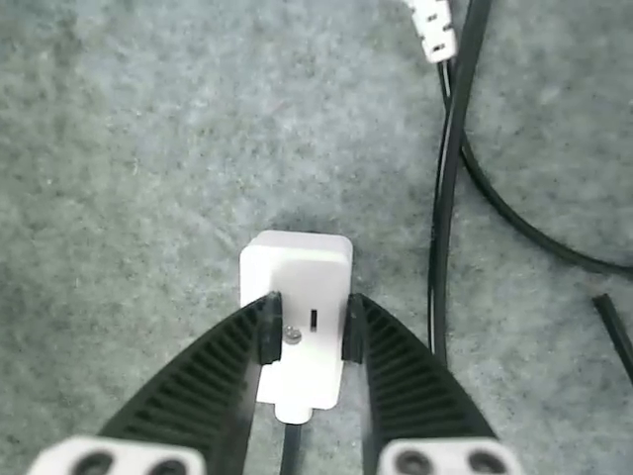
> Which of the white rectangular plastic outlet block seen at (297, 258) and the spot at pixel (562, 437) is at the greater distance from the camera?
spot at pixel (562, 437)
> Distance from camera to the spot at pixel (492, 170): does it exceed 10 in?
no
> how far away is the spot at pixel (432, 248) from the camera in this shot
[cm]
14.0
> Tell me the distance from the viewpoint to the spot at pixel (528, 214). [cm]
13.7
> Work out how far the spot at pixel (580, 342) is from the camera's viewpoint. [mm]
145
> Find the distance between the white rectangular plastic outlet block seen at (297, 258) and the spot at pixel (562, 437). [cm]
11.5
